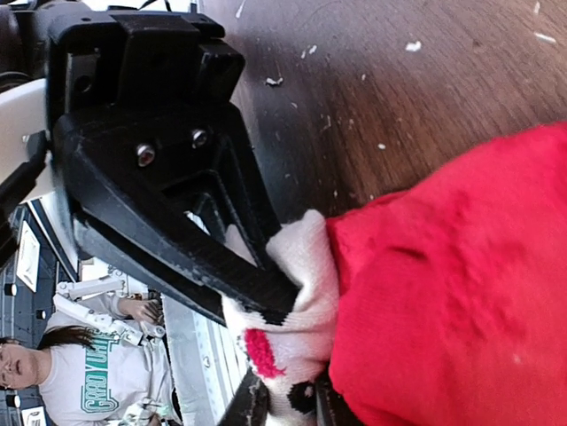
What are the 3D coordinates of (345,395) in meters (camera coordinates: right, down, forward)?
(0.016, 0.050, 0.070)

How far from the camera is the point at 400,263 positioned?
70 millimetres

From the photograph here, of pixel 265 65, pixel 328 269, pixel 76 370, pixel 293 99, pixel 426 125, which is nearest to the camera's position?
pixel 426 125

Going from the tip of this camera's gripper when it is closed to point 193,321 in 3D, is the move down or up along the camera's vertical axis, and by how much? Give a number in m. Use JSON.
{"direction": "down", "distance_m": 0.057}

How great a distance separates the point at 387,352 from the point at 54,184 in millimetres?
122

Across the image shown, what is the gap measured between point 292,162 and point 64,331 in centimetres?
101.7

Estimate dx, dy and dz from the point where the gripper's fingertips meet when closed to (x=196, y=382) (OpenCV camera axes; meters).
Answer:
(-0.110, 0.150, 0.215)

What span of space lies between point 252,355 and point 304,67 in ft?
0.334

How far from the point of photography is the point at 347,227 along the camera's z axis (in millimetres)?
85

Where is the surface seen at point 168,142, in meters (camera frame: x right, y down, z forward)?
(-0.036, -0.021, 0.085)

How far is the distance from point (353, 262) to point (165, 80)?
0.268 ft

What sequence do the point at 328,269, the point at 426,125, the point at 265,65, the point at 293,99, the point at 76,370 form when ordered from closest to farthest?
the point at 426,125 < the point at 328,269 < the point at 293,99 < the point at 265,65 < the point at 76,370

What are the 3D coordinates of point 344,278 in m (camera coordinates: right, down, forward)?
(0.016, 0.019, 0.084)

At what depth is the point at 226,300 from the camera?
0.265 ft

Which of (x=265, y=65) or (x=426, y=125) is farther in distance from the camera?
(x=265, y=65)

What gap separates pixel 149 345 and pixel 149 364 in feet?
0.195

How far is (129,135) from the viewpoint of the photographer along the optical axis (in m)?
0.076

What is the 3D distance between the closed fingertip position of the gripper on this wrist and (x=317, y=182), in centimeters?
6.6

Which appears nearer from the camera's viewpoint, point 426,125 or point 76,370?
point 426,125

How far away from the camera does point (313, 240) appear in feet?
0.282

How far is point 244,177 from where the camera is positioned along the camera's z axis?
0.100m

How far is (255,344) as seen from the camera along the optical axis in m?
0.073

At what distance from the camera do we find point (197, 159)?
99mm

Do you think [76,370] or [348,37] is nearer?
[348,37]

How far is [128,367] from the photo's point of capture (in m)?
0.752

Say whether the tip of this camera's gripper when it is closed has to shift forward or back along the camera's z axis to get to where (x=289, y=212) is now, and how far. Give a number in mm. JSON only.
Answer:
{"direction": "forward", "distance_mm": 27}

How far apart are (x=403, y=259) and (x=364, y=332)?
2.2 cm
